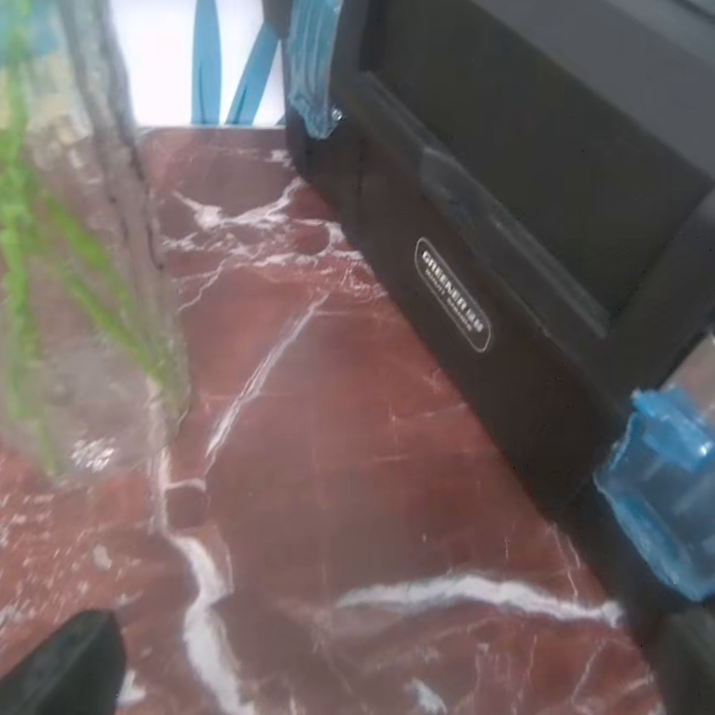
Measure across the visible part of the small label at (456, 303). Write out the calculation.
True size ≈ 6.0 cm
Edge pixels: (415, 247), (489, 346)
Size in the image = √((489 − 415)² + (346 − 247)²) = 124 px
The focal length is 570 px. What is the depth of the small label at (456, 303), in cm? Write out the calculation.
Depth = focal length × true size / size in the image = 570 × 6.0 / 124 = 27.6 cm
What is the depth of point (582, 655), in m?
0.23
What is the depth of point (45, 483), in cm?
24.4
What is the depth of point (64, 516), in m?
0.24
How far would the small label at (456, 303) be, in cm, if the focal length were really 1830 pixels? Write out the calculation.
Depth = focal length × true size / size in the image = 1830 × 6.0 / 124 = 88.5 cm
